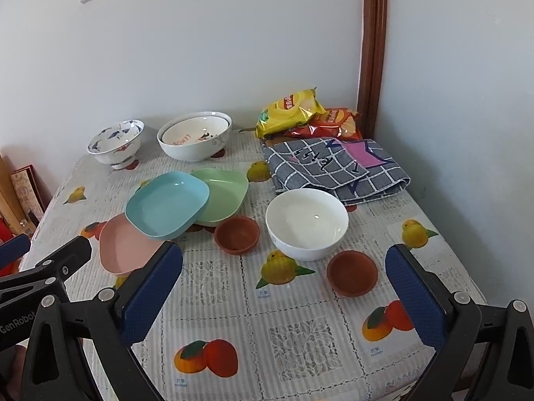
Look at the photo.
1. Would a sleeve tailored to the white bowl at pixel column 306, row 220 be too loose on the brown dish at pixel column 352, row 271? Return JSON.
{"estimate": "yes"}
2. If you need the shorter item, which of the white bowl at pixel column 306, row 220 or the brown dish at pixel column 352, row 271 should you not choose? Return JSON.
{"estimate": "the white bowl"}
